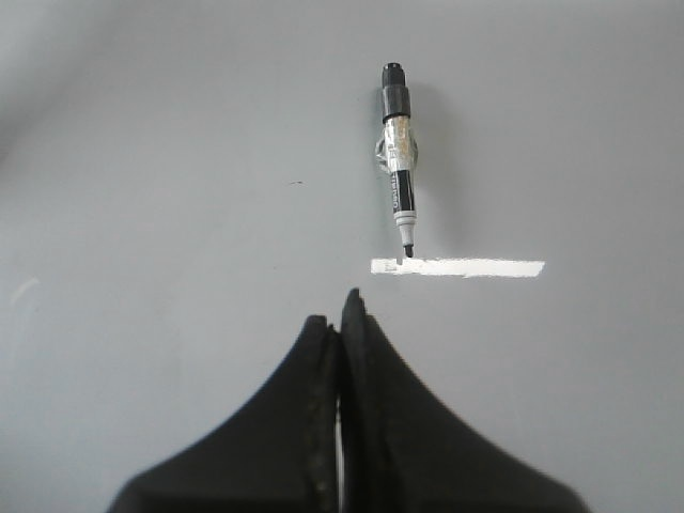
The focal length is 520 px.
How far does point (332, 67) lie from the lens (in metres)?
0.39

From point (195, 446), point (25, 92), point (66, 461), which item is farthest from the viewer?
point (25, 92)

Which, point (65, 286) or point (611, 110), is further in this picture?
point (611, 110)

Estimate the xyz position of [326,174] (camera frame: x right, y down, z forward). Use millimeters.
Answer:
(-12, -41, 374)

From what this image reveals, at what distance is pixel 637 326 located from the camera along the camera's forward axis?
1.187ft

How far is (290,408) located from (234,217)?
0.30 meters

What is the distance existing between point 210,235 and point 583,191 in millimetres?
265

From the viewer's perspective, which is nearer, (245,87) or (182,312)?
(182,312)

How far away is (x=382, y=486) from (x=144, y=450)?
32.5 cm

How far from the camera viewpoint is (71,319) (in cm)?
35.4

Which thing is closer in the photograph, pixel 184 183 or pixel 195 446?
pixel 195 446

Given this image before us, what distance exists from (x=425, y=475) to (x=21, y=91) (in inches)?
16.21

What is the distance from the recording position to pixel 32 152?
14.49 inches

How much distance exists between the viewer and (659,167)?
37.9 centimetres

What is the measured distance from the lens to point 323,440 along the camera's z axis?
0.233ft

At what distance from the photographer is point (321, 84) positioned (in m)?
0.38

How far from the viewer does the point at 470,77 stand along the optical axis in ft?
1.27

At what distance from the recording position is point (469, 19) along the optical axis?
1.288 ft

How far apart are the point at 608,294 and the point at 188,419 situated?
0.973ft

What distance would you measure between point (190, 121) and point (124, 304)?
13.5 centimetres

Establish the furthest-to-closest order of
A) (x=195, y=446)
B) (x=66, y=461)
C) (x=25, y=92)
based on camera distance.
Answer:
(x=25, y=92)
(x=66, y=461)
(x=195, y=446)

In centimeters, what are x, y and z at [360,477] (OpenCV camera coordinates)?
(0.3, 3.9, 8.3)

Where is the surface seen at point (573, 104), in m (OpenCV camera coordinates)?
(0.168, -0.094, 0.385)
